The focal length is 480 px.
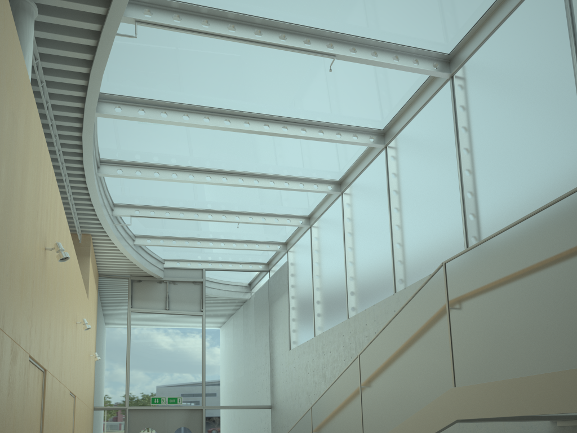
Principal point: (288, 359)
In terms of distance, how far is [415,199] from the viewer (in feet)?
23.1

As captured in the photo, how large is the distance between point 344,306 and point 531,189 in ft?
15.0

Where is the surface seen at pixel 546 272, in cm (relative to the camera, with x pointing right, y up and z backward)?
(156, 53, -288)

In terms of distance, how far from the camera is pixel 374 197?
821cm

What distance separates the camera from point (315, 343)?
10.5 meters

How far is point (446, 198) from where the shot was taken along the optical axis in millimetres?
6350

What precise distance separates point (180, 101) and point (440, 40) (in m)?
3.50

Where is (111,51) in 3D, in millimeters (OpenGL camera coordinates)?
(-2094, 3652, -5675)

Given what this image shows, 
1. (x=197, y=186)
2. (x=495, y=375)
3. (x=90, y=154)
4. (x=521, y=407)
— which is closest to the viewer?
(x=521, y=407)

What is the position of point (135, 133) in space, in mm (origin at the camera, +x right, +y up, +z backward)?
(-2352, 3471, -7358)

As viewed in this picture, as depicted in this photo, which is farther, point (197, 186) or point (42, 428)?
point (197, 186)

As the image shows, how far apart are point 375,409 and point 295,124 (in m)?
4.93

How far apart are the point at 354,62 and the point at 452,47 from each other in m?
1.34

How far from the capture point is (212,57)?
591cm

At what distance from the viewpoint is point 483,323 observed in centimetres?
339

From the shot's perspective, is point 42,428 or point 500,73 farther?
point 500,73

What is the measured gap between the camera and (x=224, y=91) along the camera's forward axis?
6551 mm

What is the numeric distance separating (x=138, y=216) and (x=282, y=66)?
4.82 m

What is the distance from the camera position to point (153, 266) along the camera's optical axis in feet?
41.7

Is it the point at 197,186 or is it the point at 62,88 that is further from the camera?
the point at 197,186

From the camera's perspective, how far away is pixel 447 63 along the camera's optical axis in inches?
248

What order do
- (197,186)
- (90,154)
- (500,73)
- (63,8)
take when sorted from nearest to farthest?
1. (63,8)
2. (500,73)
3. (90,154)
4. (197,186)

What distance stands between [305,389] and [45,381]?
689 cm
